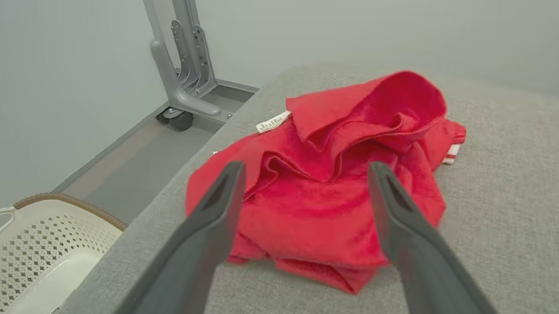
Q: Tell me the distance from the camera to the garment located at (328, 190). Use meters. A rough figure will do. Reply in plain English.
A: Approximately 0.17m.
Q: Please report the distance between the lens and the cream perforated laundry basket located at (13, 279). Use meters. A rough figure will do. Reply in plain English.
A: I'd estimate 0.50m.
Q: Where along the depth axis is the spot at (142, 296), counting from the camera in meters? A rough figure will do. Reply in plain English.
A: The spot at (142, 296) sits about 0.06m away.
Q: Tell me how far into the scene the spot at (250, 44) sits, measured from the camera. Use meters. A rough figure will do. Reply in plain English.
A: It's 0.73m away.
